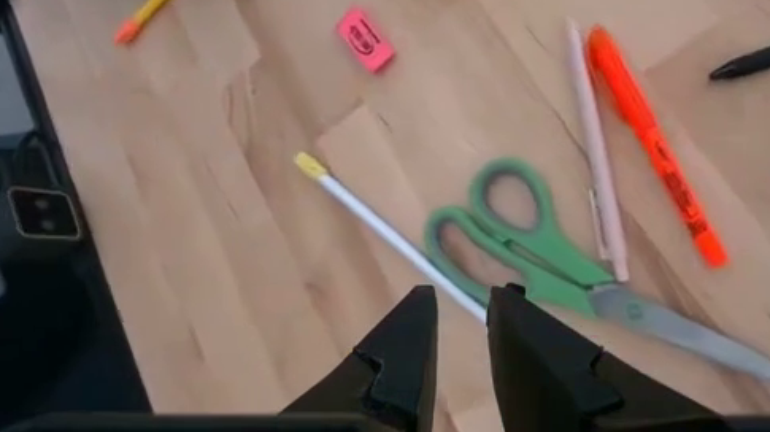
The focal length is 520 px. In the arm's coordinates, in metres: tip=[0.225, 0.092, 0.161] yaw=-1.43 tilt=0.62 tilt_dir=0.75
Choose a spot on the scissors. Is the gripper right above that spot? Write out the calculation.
Scissors: at (581, 266)
Where the gripper would land: (562, 297)
Error right in the picture: about 0.010 m
Error up in the picture: about 0.017 m
Picture right, in the arm's axes = (cos(yaw), sin(yaw)) = (cos(-1.43), sin(-1.43)) = (0.140, -0.990)
Picture up, in the arm's axes = (-sin(yaw), cos(yaw)) = (0.990, 0.140)
Move = error right * picture right + error up * picture up = 0.010 * (0.140, -0.990) + 0.017 * (0.990, 0.140) = (0.018, -0.008) m
Goal = tip + move = (0.225, 0.092) + (0.018, -0.008) = (0.243, 0.084) m
Distance to move = sqrt(0.018^2 + (-0.008)^2) = 0.01970 m
Lined up (within 0.02 m)? 0.01970 < 0.02, so yes
